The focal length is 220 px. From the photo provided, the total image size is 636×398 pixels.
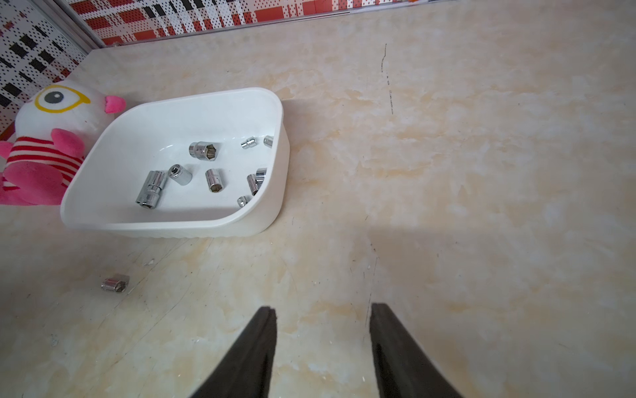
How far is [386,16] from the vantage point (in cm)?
40.7

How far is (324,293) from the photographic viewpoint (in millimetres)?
216

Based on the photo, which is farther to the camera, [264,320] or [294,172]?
[294,172]

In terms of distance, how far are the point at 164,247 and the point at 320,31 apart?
16.88 inches

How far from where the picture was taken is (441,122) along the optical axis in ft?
0.916

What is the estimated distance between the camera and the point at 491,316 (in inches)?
7.24

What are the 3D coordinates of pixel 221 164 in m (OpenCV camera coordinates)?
(-0.138, -0.041, 0.313)

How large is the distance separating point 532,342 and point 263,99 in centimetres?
33.2

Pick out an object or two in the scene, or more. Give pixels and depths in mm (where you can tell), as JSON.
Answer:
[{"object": "plush doll", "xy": [42, 155]}, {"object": "loose socket", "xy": [116, 284], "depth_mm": 249}, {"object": "desktop", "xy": [464, 165], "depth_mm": 248}]

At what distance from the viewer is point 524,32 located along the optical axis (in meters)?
0.322

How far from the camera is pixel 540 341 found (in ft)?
0.563

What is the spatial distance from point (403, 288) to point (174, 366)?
227 millimetres

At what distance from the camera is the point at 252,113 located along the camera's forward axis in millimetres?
293

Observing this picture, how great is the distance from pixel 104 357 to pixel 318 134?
12.91 inches

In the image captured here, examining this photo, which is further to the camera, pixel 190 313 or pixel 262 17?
pixel 262 17

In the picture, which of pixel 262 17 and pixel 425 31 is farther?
pixel 262 17

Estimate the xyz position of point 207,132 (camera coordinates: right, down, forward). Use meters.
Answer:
(-0.165, -0.086, 0.327)

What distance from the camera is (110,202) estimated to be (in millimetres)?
285
